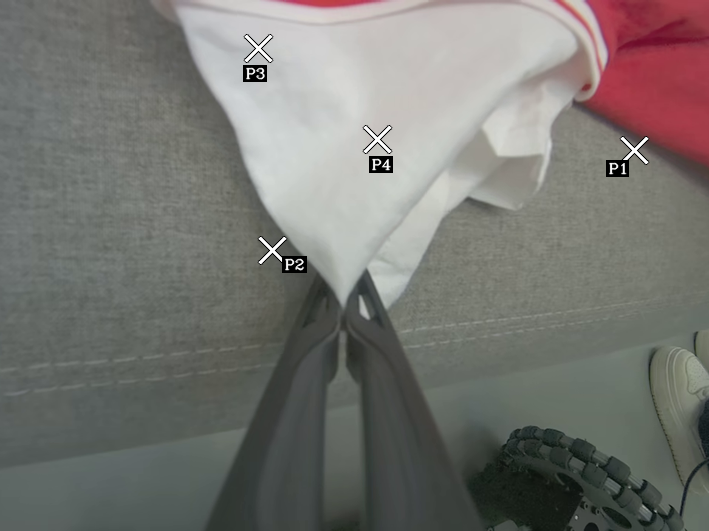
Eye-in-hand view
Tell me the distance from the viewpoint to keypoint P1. ~17.4 centimetres.
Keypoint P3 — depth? ~8.5 centimetres.
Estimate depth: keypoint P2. ~10.2 centimetres.
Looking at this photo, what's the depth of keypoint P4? ~9.3 centimetres.
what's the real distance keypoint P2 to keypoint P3 ~5.2 centimetres.
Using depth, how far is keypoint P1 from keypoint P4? ~15.2 centimetres.
